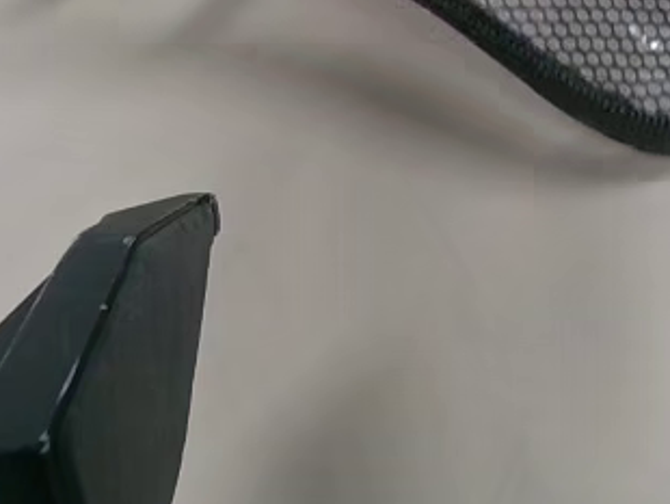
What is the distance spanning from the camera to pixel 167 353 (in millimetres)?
86

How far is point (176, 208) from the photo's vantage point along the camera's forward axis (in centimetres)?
9.4

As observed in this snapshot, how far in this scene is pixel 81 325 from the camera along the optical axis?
70 millimetres

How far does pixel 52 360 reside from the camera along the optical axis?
2.66 inches

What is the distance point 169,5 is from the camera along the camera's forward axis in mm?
218

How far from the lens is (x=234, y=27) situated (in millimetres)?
212

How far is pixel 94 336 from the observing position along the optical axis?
0.069 metres

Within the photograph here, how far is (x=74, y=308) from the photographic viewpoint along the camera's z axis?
0.072 m
